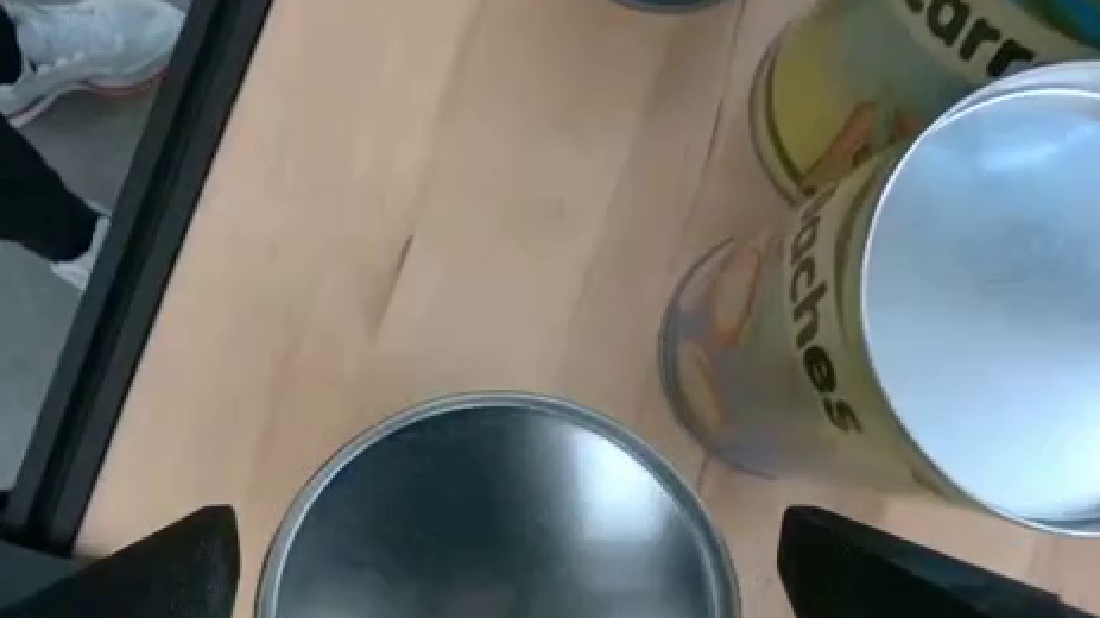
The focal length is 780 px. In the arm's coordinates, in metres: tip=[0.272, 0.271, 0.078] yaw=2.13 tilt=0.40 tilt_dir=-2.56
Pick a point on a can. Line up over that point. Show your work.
Can: pixel (497, 609)
Going straight down, the gripper lands at: (524, 532)
Gap right in the image ≈ -0.003 m
Gap up in the image ≈ -0.011 m
Image right, in the arm's axes = (cos(yaw), sin(yaw)) = (cos(2.13), sin(2.13)) = (-0.531, 0.848)
Image up, in the arm's axes = (-sin(yaw), cos(yaw)) = (-0.848, -0.531)
Move = gap right · image right + gap up · image up = -0.003 · (-0.531, 0.848) + (-0.011) · (-0.848, -0.531) = (0.011, 0.003) m
Target = tip + move = (0.272, 0.271) + (0.011, 0.003) = (0.283, 0.274) m
Length of the move = √(0.011² + 0.003²) = 0.011 m
Lined up before the move (within 0.02 m)? 0.011 < 0.02, so yes
